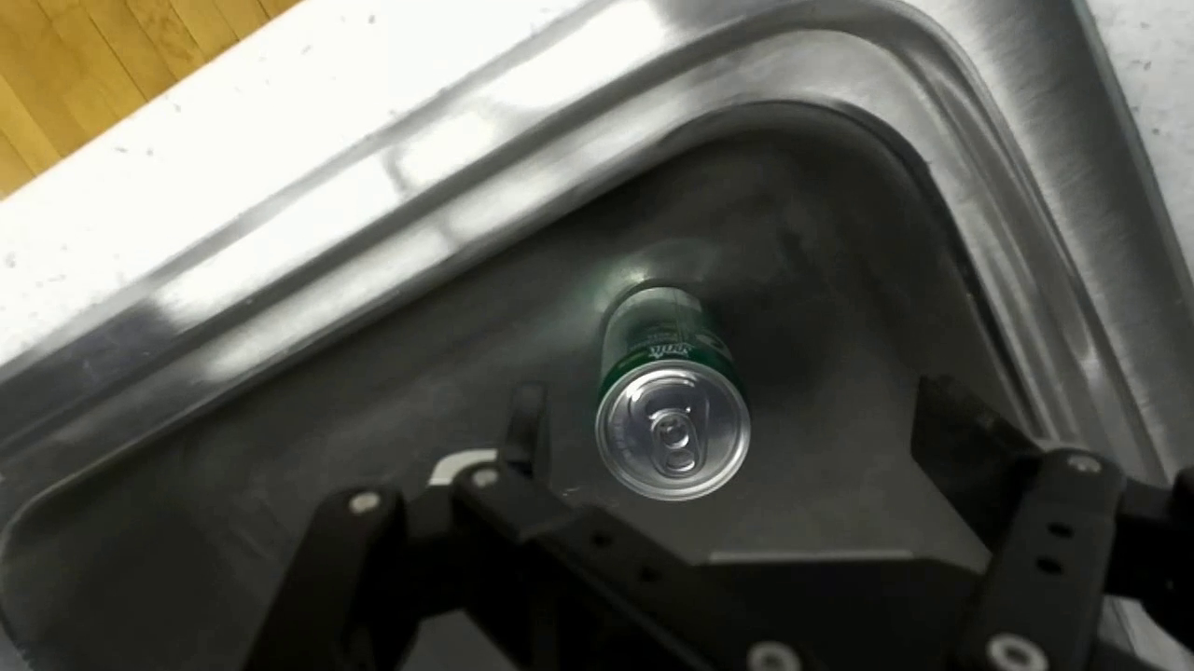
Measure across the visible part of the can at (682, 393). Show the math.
Actual span ≈ 4.9 cm
Edges: (600, 393), (742, 393)
Span in the image = 742 − 600 = 142 px
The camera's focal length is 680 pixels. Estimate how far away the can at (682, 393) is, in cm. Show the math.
Depth = focal length × actual span ÷ span in the image = 680 × 4.9 ÷ 142 = 23.5 cm
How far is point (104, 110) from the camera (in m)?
1.06
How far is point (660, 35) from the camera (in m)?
0.18
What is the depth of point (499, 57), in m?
0.18
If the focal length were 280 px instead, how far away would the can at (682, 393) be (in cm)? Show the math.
Depth = focal length × actual span ÷ span in the image = 280 × 4.9 ÷ 142 = 9.7 cm
